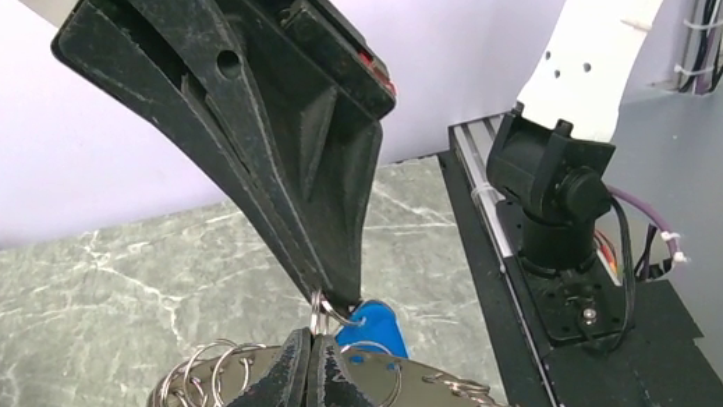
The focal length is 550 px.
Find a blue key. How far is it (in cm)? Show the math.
Position in the image: (372, 324)
Edge pixels: (371, 350), (378, 302)
Size in the image = √((378 − 371)² + (350 − 302)²) = 49 px
Real size ≈ 1.5 cm
Distance = focal length × real size ÷ size in the image = 550 × 1.5 ÷ 49 = 16.8 cm
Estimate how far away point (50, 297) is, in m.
0.680
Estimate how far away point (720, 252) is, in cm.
47.7
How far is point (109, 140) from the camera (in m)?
0.732
